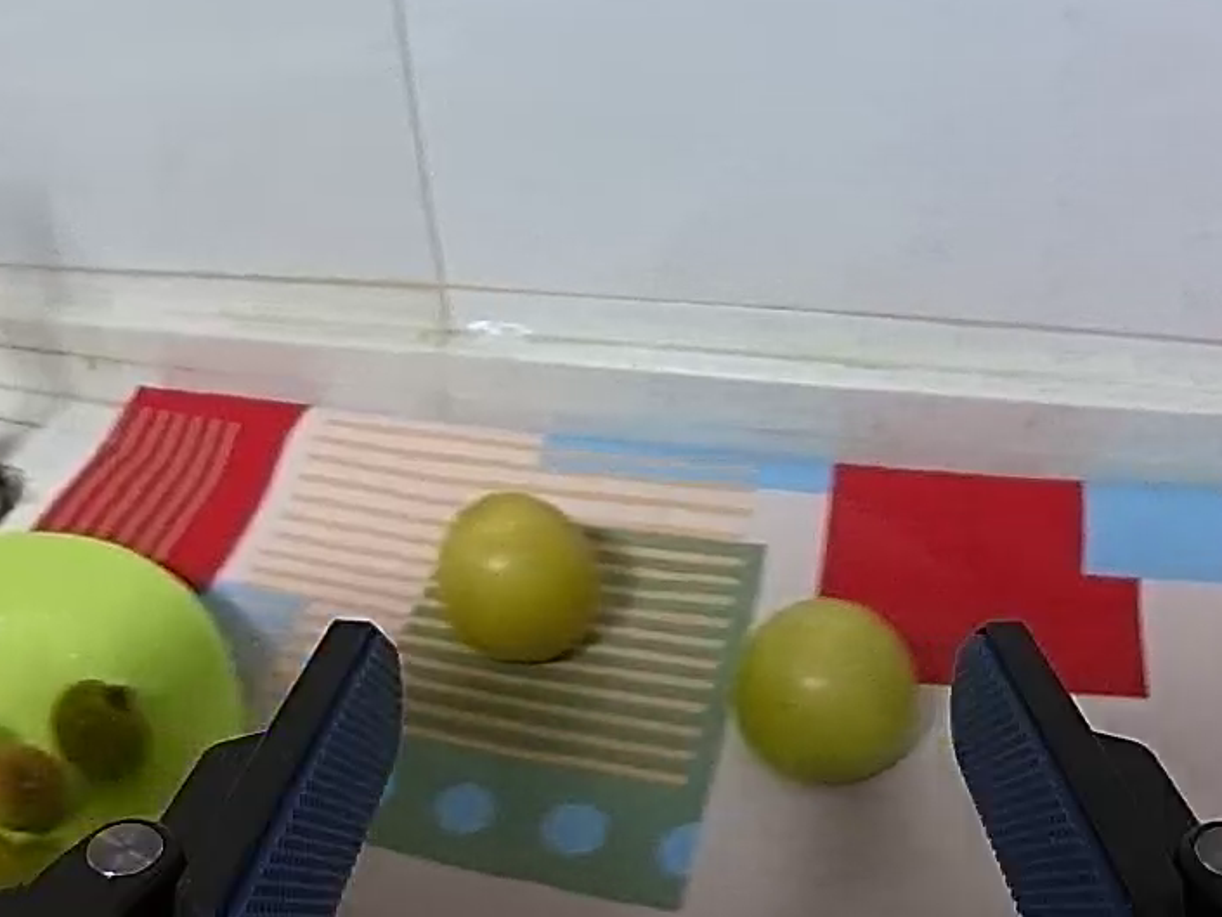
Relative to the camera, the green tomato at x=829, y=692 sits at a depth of 25.3cm.
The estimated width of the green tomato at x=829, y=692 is 4.7cm.
